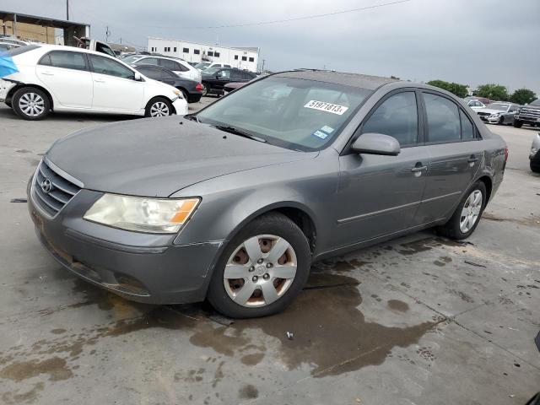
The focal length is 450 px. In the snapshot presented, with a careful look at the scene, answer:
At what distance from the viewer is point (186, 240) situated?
2373 mm

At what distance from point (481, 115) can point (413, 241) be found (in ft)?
86.5

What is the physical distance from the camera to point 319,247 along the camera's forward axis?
10.3 feet

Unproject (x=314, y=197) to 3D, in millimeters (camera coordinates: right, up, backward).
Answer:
(285, 30, -2902)

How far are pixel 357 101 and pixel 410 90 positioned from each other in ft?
2.36

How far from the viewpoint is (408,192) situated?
3.66m

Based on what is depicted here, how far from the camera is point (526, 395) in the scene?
2529mm

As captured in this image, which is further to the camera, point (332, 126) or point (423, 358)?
point (332, 126)

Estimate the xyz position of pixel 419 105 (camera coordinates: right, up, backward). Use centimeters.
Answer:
(129, 83, -388)

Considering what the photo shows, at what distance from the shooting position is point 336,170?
3.02 meters

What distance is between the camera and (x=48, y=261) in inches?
130

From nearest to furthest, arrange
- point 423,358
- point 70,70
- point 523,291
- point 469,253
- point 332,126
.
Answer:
1. point 423,358
2. point 332,126
3. point 523,291
4. point 469,253
5. point 70,70

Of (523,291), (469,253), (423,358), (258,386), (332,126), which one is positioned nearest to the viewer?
(258,386)

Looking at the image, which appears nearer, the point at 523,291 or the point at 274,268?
the point at 274,268

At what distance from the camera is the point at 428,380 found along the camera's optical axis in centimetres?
252

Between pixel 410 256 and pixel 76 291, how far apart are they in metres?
2.90

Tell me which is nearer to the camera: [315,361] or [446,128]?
[315,361]

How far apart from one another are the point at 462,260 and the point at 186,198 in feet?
10.0

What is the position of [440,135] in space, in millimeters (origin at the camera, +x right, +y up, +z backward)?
(1530, 604, -4059)

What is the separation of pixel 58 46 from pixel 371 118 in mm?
7644

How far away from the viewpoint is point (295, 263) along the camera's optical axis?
2.90 metres

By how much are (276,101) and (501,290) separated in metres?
2.46

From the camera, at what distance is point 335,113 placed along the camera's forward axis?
10.9 ft
